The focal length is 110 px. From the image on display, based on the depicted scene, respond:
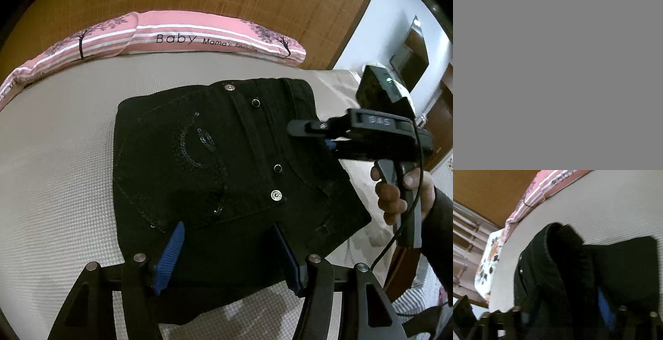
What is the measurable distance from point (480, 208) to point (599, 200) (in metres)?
1.16

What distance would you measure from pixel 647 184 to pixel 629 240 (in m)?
0.12

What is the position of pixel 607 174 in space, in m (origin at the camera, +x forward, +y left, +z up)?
(0.203, -0.116, 0.205)

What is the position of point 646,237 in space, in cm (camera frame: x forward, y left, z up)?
(9.6, -10.0, 2.1)

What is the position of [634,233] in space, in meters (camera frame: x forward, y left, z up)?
(0.111, -0.092, 0.027)

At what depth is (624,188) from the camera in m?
0.15

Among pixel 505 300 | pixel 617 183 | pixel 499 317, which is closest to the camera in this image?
pixel 499 317

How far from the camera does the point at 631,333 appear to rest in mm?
42

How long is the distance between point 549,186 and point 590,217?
0.27 m

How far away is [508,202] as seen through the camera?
2.467ft

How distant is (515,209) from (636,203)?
0.60 metres

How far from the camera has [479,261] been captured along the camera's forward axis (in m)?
0.99

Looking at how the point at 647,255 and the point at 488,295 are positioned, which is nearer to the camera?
the point at 647,255

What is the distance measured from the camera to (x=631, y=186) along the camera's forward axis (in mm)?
136

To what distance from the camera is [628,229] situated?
0.389 ft

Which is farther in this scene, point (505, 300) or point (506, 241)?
point (506, 241)

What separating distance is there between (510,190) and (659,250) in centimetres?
83.8

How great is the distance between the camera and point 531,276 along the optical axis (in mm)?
137

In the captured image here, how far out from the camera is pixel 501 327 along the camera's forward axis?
2.41 inches

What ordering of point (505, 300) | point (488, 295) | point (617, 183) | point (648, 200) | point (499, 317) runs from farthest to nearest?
1. point (488, 295)
2. point (505, 300)
3. point (617, 183)
4. point (648, 200)
5. point (499, 317)

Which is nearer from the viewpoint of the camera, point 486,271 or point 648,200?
point 648,200

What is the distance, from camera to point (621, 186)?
0.15 meters

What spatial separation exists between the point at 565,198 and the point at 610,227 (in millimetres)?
209
